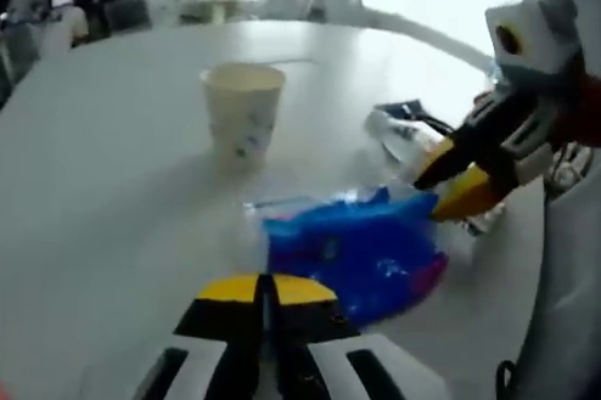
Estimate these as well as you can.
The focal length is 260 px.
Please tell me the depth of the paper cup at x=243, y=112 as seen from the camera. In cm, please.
Depth: 19.4 cm.

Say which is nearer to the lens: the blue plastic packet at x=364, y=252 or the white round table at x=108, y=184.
The blue plastic packet is nearer.

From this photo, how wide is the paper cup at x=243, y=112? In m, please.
That'd be about 0.055 m.

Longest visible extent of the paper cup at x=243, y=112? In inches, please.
Looks like 4.0 in.

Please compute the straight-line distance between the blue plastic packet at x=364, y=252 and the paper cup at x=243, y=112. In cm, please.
I'd say 13.0 cm.

